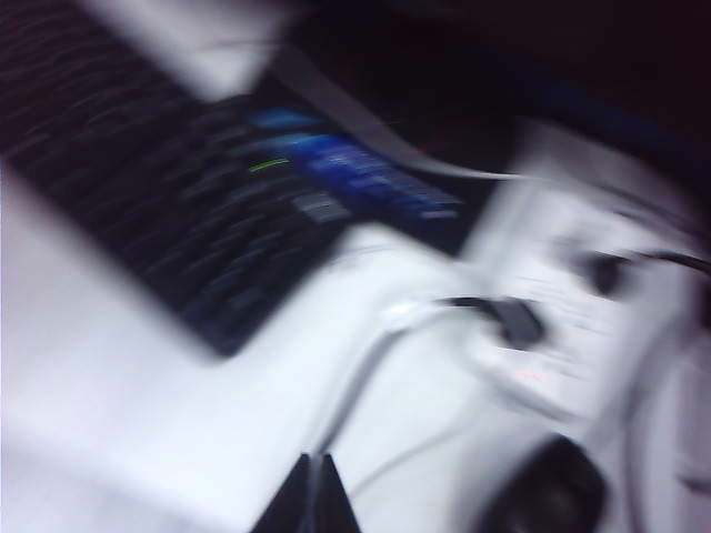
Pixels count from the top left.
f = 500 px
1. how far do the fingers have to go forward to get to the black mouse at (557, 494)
13.3cm
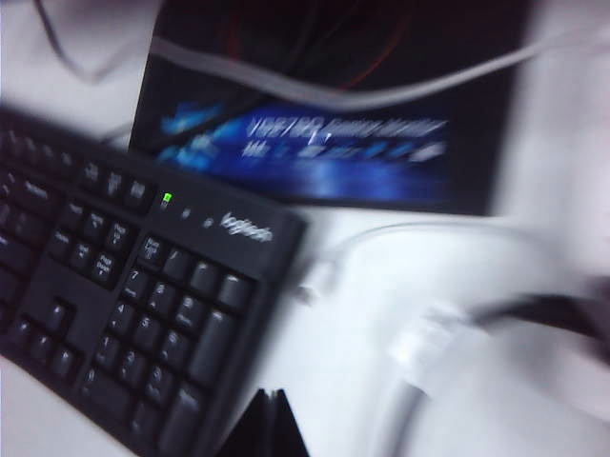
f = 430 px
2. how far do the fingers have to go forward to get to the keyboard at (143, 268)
12.6cm
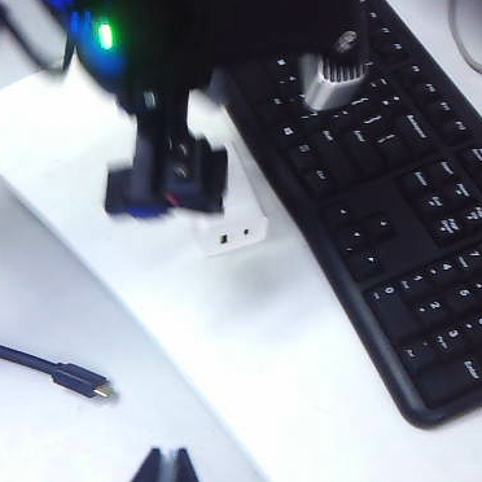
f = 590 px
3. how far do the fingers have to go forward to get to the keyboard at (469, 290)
22.4cm
